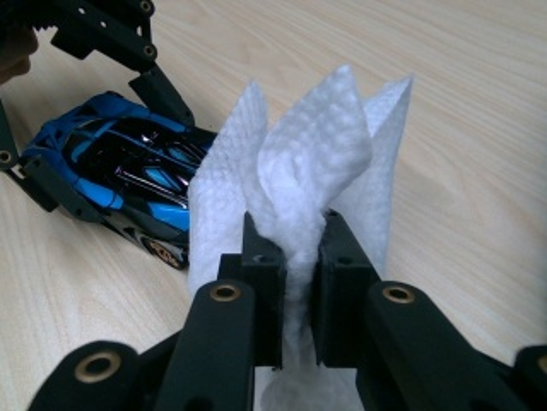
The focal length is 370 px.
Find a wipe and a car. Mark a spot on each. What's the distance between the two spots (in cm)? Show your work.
Wipe: at (301, 168), depth: about 9.4 cm
Car: at (125, 154), depth: about 17.7 cm
Gap across the image: about 7.5 cm
Depth gap = 17.7 - 9.4 = 8.3 cm
Distance = sqrt(gap across the image^2 + depth gap^2) = sqrt(7.5^2 + 8.3^2) = 11.2 cm
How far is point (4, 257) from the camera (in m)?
0.18
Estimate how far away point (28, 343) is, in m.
0.16
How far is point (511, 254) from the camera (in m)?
0.16
